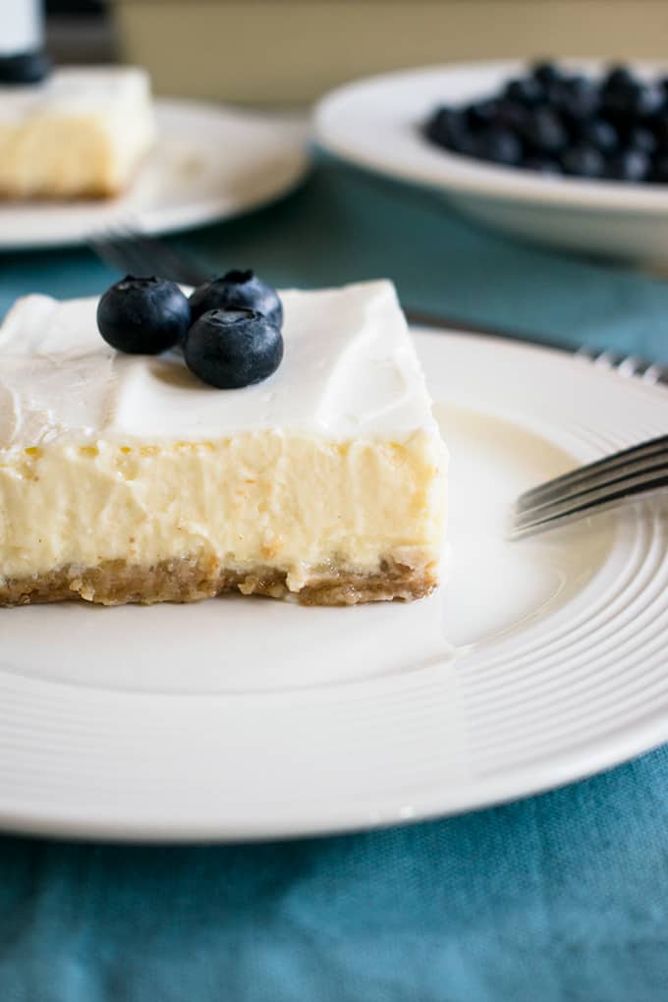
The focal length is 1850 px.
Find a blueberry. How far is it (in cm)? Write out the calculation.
Pixel: (234, 348)
Opposite edges: (184, 350), (283, 346)
Size in the image = √((283 − 184)² + (350 − 346)²) = 99 px
Physical size ≈ 1.5 cm
Distance = focal length × physical size / size in the image = 1850 × 1.5 / 99 = 28.0 cm
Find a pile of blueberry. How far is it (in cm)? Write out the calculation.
Pixel: (199, 324)
Opposite edges: (97, 308), (281, 339)
Size in the image = √((281 − 97)² + (339 − 308)²) = 187 px
Physical size ≈ 2.9 cm
Distance = focal length × physical size / size in the image = 1850 × 2.9 / 187 = 28.7 cm
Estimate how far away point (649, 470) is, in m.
0.292
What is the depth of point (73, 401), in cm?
28.0
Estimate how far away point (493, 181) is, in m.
0.397
